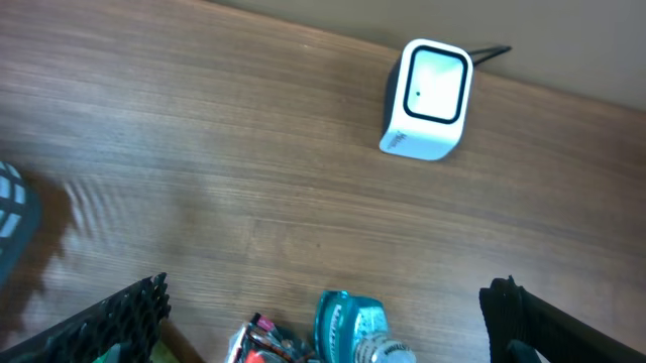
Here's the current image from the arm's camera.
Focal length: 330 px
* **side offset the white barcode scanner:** 0.125 m to the right
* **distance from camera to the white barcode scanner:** 0.378 m
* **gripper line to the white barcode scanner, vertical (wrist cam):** 0.019 m up
